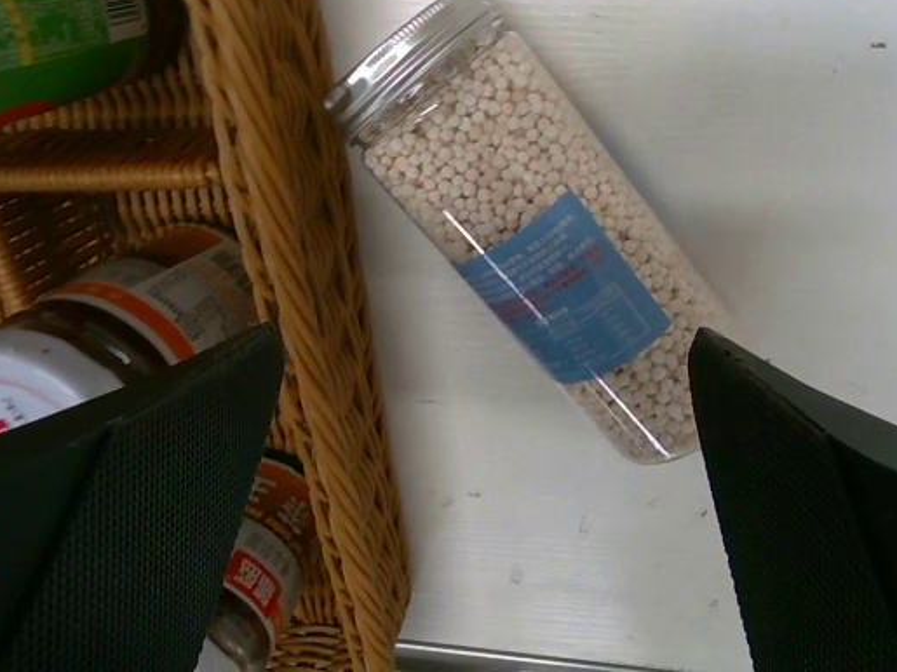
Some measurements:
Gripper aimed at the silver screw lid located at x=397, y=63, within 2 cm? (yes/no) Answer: No
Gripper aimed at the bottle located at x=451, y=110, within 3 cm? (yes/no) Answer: Yes
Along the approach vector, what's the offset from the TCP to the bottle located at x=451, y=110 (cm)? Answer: 6.6 cm
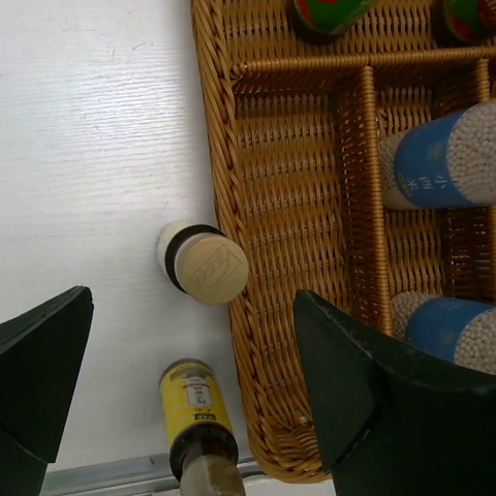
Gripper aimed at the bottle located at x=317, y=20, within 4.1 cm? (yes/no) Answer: No
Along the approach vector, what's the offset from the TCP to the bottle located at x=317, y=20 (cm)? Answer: 21.2 cm
